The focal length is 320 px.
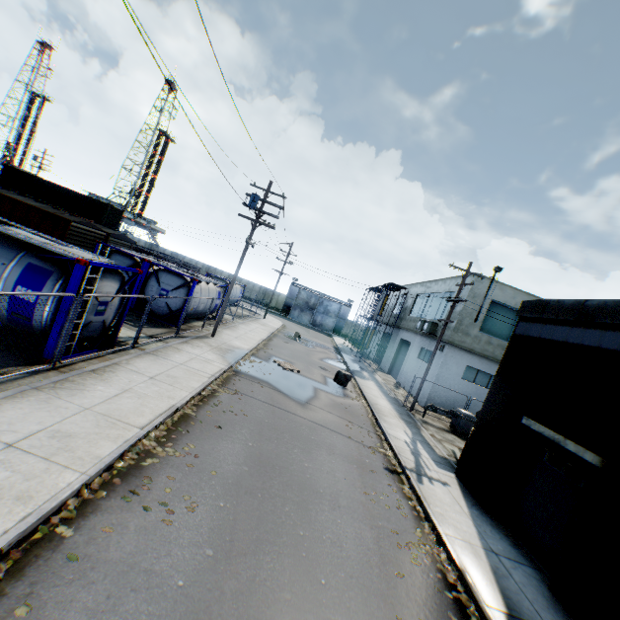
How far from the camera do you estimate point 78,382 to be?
830 centimetres

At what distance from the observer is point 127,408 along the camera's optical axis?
26.3 feet

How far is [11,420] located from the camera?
606 cm

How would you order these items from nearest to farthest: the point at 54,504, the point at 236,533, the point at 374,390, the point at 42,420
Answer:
1. the point at 54,504
2. the point at 236,533
3. the point at 42,420
4. the point at 374,390

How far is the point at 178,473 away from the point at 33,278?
673cm

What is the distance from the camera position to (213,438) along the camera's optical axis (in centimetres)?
853

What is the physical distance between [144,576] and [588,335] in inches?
378

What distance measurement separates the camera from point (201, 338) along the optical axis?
17835mm

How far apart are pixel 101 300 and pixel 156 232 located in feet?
229

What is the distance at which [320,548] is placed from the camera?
616cm

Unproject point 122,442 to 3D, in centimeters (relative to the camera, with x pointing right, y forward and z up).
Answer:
(-395, 665, -281)

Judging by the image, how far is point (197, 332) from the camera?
61.8 ft

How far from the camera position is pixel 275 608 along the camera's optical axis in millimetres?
4672

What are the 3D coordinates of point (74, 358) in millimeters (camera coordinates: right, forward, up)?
(-6799, 9091, -1422)

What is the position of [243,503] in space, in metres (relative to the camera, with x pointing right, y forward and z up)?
(-1.39, 6.57, -4.03)

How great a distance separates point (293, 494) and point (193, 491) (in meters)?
2.40

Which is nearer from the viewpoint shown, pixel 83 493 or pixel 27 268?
pixel 83 493

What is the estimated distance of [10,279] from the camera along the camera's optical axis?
8.57 metres

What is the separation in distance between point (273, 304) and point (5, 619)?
5354cm

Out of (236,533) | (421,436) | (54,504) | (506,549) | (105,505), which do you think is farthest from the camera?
(421,436)

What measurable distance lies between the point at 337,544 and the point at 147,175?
246ft

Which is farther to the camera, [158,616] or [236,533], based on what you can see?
[236,533]

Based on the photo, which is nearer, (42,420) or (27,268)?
(42,420)
